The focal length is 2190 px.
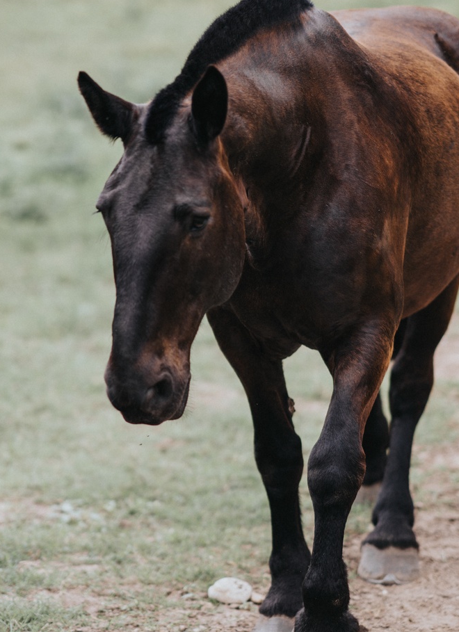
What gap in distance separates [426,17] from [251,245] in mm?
3615

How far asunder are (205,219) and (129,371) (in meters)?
0.50

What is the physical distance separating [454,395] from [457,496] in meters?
2.76

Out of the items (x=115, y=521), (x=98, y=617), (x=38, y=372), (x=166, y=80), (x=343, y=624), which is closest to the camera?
(x=343, y=624)

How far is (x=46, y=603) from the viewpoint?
26.3 ft

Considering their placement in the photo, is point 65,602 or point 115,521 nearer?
point 65,602

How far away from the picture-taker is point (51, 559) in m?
9.00

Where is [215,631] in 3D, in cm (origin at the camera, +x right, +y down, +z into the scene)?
(-5, 113, 786)

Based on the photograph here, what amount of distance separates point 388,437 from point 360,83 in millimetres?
3184

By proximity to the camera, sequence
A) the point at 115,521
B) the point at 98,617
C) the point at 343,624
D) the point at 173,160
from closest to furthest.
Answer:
the point at 173,160
the point at 343,624
the point at 98,617
the point at 115,521

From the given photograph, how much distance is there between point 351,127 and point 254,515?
10.8 feet

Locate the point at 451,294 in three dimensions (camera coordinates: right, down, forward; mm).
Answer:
(964, -94, 9539)

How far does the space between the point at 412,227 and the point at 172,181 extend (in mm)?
2397

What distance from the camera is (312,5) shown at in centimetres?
727

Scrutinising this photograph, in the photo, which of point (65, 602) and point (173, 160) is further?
point (65, 602)

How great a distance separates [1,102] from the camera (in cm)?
2710

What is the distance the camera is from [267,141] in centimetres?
638

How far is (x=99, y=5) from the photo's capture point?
35.8 meters

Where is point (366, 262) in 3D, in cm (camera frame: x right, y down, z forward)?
(43, -17, 678)

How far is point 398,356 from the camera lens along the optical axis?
31.8 ft

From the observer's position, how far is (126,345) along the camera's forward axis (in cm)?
550

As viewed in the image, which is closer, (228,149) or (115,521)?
(228,149)

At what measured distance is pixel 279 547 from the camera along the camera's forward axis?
795 cm
